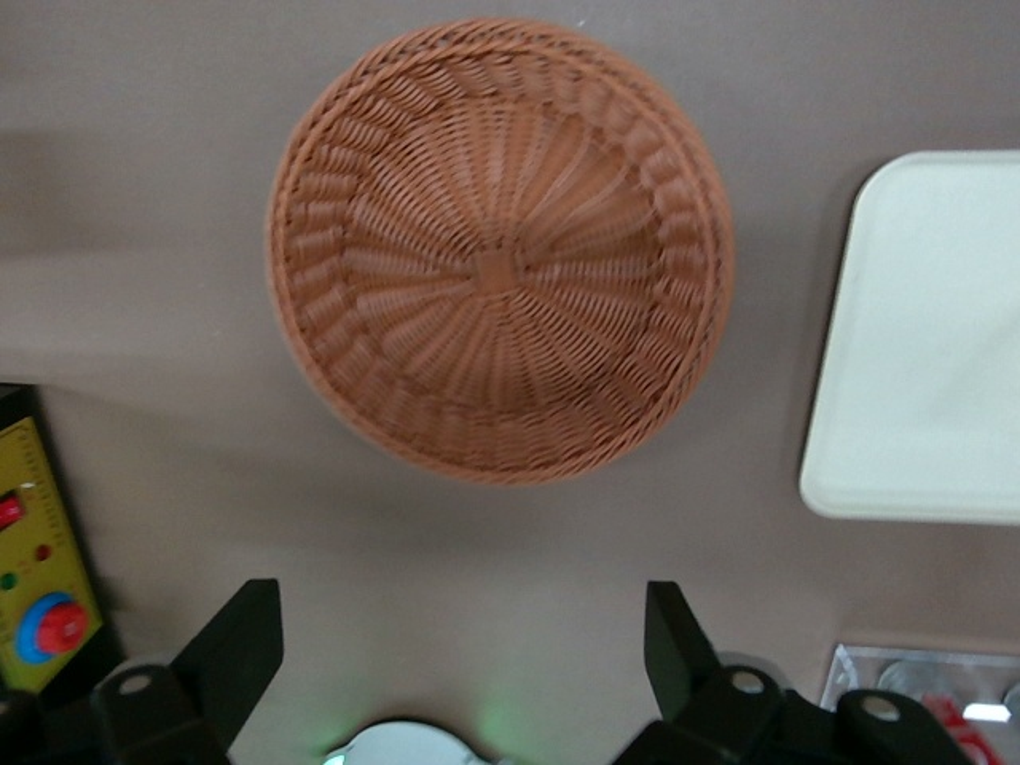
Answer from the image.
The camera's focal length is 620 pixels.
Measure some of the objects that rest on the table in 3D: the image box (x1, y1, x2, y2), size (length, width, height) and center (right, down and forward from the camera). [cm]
1. brown wicker basket: [268, 19, 733, 483]; [28.1, 27.8, 5.9]; [-0.8, -7.2, 41.1] cm

